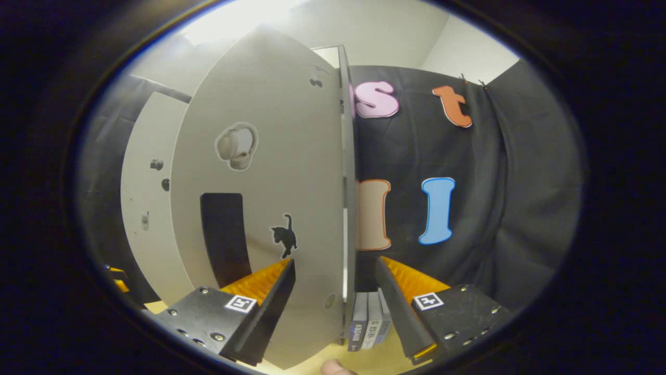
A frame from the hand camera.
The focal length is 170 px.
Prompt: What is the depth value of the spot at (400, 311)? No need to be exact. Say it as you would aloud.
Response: Seven centimetres.

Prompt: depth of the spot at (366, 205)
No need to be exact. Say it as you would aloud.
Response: Sixty-three centimetres.

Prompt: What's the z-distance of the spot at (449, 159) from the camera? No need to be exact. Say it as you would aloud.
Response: Fifty-six centimetres.

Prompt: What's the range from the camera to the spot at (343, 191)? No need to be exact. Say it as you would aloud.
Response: Twenty-nine centimetres.

